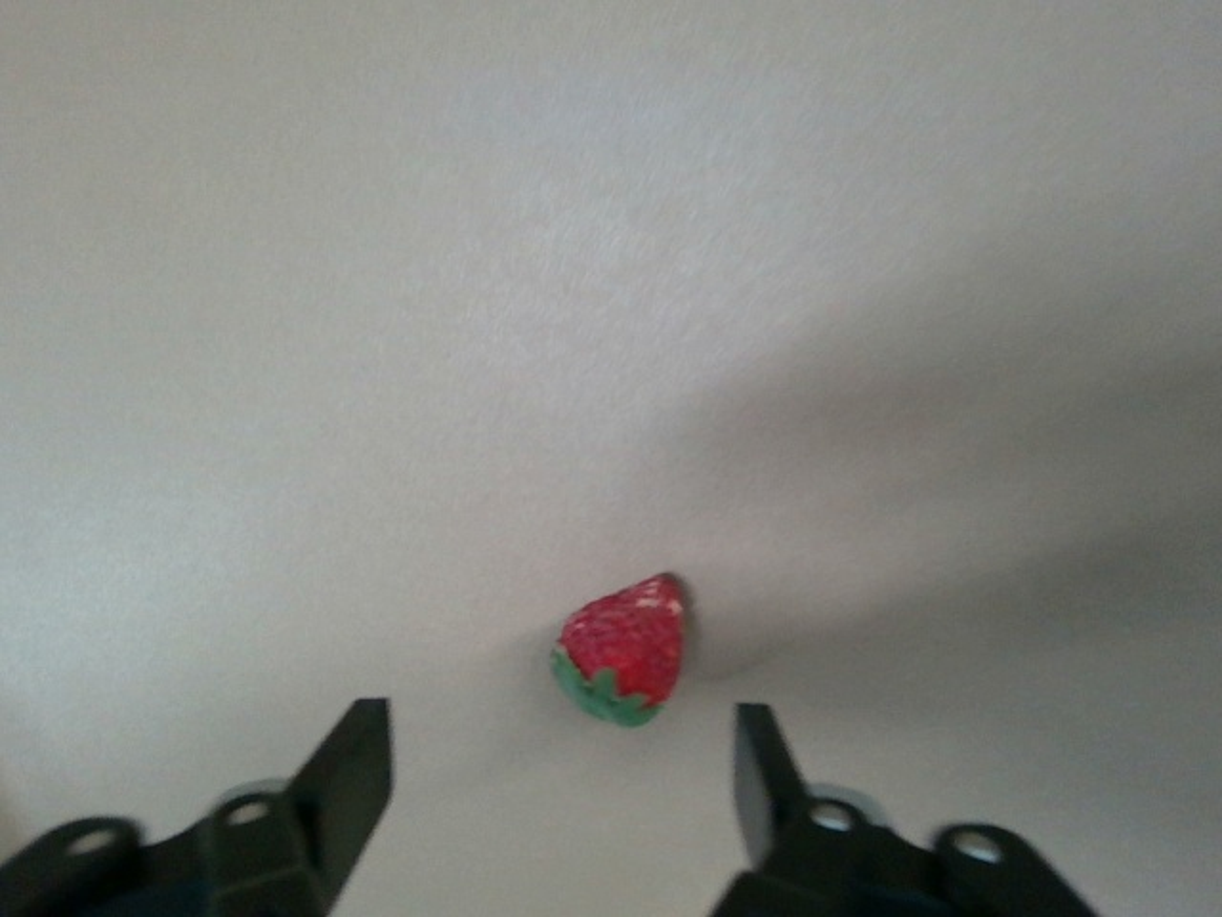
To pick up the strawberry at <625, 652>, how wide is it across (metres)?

0.035

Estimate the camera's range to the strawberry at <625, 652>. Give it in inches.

7.2

